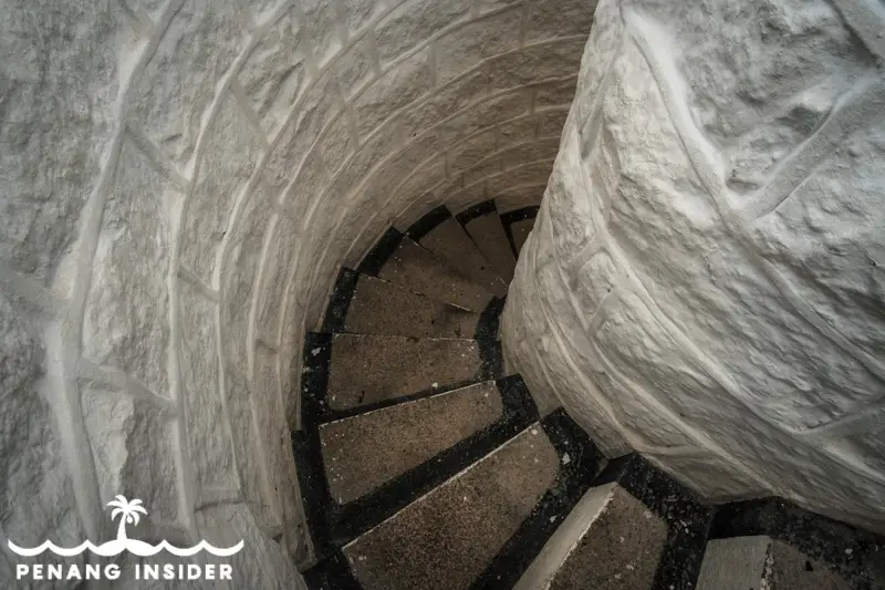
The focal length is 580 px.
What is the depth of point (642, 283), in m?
1.148
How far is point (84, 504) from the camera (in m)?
0.781
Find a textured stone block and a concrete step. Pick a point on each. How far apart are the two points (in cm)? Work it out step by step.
Textured stone block: at (132, 273), depth ≈ 93.5 cm
Concrete step: at (402, 436), depth ≈ 185.6 cm
Offset in the image plane ≈ 61.0 cm
Depth offset = 185.6 - 93.5 = 92.1 cm
Distance = sqrt(offset in the image plane^2 + depth offset^2) = sqrt(61.0^2 + 92.1^2) = 110.5 cm
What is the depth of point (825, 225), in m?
0.793
